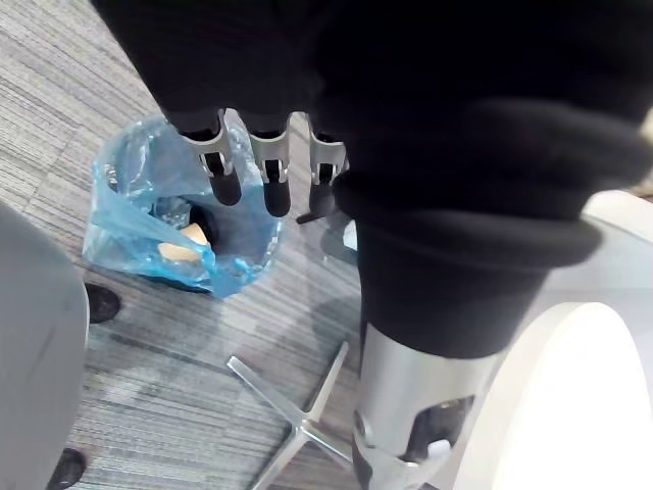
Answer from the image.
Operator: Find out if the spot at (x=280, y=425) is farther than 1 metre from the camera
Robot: no
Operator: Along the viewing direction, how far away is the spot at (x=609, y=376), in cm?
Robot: approximately 32.1 centimetres
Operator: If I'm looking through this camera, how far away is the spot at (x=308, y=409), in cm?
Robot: approximately 72.2 centimetres
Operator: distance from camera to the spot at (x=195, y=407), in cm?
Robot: approximately 62.2 centimetres
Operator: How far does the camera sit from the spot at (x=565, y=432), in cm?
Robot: approximately 23.2 centimetres
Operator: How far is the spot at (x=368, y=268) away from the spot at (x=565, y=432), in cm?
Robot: approximately 26.5 centimetres
